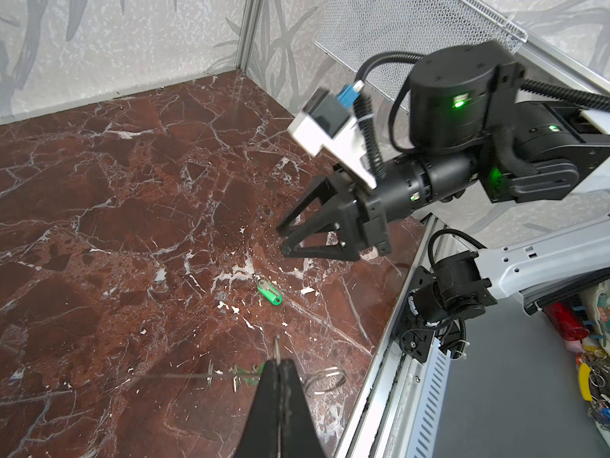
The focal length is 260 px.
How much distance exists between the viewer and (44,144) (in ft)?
1.29

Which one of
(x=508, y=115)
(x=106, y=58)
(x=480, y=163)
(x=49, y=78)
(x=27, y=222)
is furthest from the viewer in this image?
(x=106, y=58)

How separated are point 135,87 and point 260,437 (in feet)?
2.36

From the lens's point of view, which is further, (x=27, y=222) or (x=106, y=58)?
(x=106, y=58)

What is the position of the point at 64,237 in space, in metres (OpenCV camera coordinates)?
(-0.348, 0.012, 0.338)

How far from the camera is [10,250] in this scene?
30.3cm

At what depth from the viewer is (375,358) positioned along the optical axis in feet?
1.49

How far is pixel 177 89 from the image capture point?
1.993 feet

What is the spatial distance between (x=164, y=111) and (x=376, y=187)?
0.53 m

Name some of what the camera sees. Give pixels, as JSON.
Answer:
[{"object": "metal split ring", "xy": [323, 381]}]

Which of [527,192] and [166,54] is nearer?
[527,192]

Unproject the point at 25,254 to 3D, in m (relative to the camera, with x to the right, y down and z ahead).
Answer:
(-0.375, 0.032, 0.308)

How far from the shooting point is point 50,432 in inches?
9.56

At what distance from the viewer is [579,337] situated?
0.67 meters

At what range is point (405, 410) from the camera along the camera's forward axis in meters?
0.42

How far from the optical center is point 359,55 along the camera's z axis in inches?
24.32

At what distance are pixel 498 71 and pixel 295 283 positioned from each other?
365 mm

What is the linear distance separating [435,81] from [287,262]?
1.134 feet
